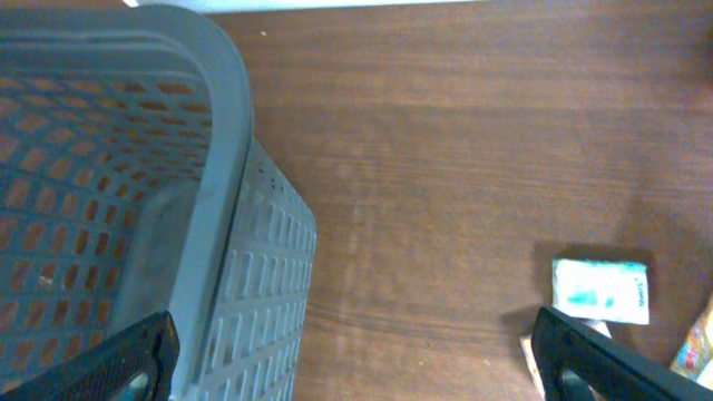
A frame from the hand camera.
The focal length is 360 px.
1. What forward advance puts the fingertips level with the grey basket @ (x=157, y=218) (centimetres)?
31.3 centimeters.
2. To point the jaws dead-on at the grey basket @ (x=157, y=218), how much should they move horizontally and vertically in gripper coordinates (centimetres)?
24.4 centimeters to the left; 14.0 centimeters down.
